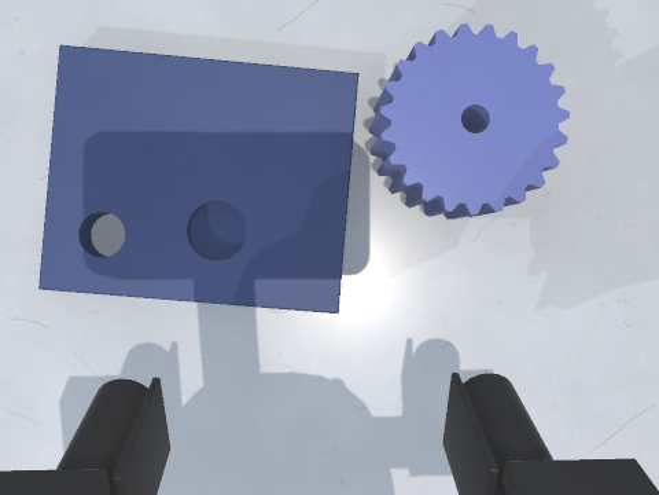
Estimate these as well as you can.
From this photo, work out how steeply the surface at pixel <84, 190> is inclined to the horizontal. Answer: Around 0°.
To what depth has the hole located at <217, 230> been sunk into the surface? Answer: Around 0.5 cm.
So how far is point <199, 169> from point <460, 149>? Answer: Around 7.1 cm.
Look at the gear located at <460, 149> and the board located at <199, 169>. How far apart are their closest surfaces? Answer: Around 0.5 cm.
